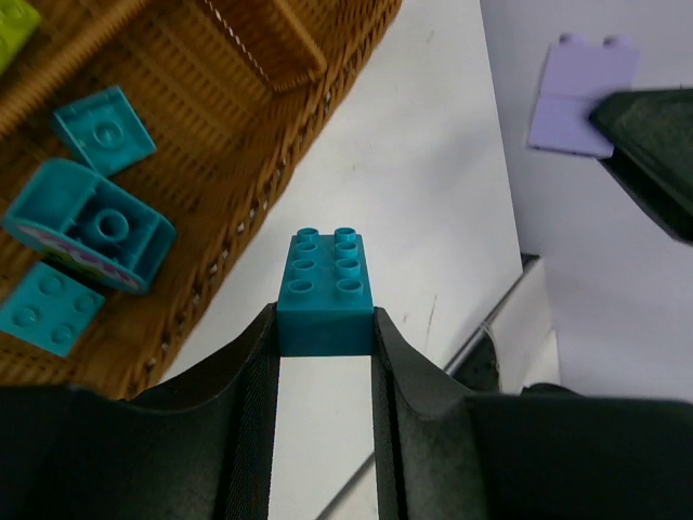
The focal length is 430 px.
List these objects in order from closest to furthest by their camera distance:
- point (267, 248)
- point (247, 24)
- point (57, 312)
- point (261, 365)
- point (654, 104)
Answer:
point (261, 365) → point (654, 104) → point (57, 312) → point (247, 24) → point (267, 248)

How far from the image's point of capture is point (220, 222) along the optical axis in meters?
0.218

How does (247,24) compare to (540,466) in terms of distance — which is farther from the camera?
(247,24)

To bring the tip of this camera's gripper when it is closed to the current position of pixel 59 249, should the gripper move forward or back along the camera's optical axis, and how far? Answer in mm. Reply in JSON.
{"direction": "forward", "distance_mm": 28}

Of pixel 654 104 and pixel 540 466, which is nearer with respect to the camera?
pixel 540 466

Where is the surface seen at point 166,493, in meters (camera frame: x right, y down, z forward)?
(-0.013, 0.016, 0.030)

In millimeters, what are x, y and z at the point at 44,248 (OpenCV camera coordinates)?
(-130, -6, 181)

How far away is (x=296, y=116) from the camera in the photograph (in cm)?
24.1

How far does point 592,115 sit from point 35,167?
0.240 metres

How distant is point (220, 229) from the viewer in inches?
8.36

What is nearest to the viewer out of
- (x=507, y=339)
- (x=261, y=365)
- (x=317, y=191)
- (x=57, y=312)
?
(x=261, y=365)

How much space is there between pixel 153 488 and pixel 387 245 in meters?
0.369

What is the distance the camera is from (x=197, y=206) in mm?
244

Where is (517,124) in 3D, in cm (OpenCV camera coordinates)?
(23.1, -18.6, 56.6)

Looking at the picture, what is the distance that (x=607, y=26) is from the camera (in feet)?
1.500

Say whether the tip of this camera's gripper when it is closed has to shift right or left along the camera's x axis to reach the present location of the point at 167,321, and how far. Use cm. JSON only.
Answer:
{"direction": "left", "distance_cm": 7.5}

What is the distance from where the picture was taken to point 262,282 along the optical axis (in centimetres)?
29.8

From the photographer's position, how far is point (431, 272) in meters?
0.449

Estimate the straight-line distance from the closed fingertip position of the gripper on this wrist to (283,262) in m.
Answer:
0.166

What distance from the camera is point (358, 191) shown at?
36.3 centimetres

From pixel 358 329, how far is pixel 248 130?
0.598ft

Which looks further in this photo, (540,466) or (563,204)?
(563,204)

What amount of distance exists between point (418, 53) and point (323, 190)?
187 mm

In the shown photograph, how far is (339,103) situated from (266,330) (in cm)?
17.7

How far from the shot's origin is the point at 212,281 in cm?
20.4

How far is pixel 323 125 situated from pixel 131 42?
0.358 ft

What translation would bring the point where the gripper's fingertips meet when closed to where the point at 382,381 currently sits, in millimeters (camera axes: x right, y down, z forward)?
(13, 6, -66)
